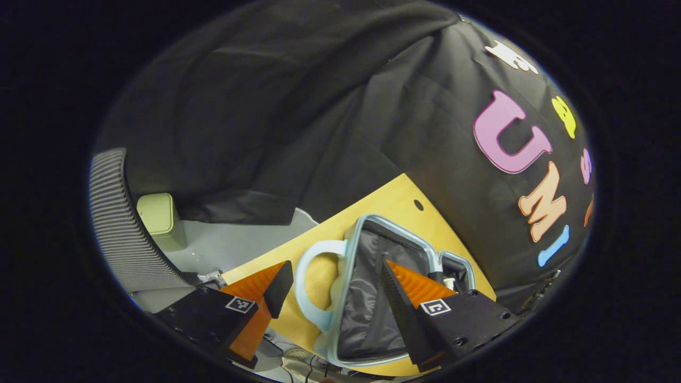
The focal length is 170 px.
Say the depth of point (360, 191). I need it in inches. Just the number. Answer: 34
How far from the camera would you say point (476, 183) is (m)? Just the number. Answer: 0.50
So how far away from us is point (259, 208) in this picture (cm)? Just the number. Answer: 78
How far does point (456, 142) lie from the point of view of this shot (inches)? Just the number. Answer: 20
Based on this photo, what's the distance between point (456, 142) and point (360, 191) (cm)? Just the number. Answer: 53
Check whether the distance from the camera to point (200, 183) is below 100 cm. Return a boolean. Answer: True
